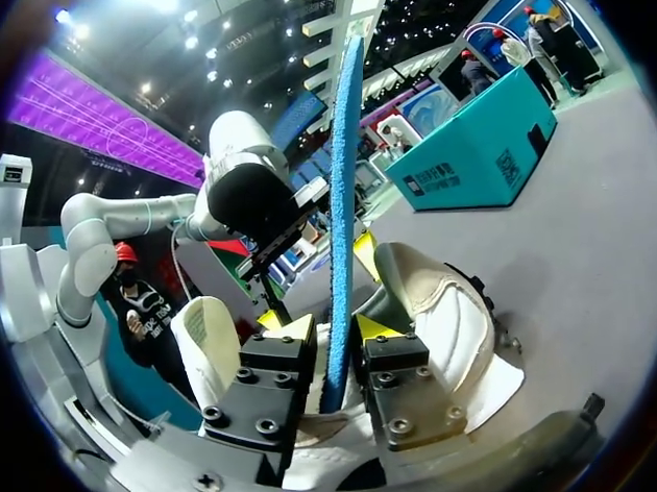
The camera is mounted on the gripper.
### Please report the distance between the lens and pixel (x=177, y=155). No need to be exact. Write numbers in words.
Five hundred fifty-six centimetres.

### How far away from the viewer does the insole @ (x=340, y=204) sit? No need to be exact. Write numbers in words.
Nine centimetres.

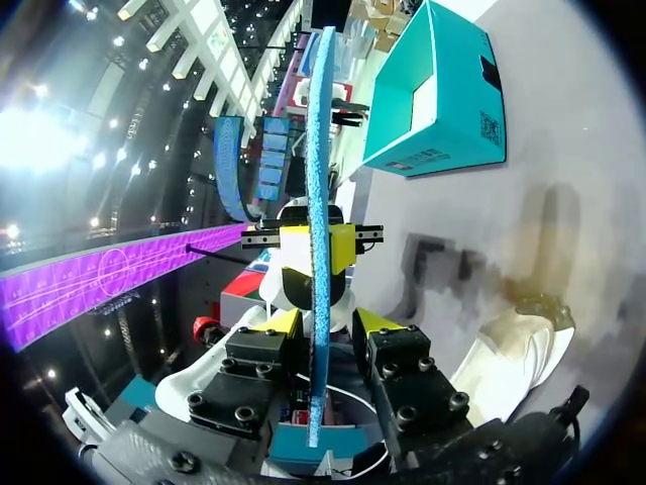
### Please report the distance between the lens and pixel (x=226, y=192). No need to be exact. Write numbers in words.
Seven hundred thirty-nine centimetres.

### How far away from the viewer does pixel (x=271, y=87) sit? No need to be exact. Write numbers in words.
Seven hundred twenty-six centimetres.

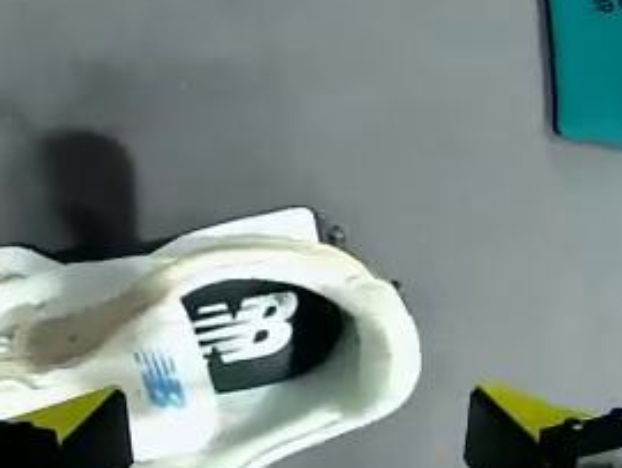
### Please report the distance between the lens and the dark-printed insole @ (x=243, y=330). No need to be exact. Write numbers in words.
Twenty-one centimetres.

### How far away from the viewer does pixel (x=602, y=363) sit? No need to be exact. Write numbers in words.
Thirty-seven centimetres.

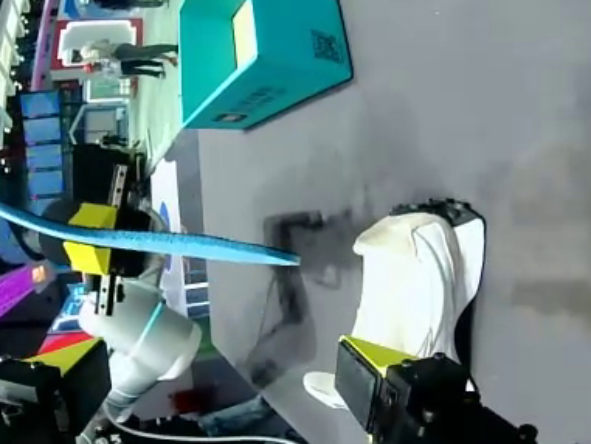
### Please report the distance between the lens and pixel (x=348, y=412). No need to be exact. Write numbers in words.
Forty-five centimetres.

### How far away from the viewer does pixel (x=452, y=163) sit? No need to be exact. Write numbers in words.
Thirty centimetres.

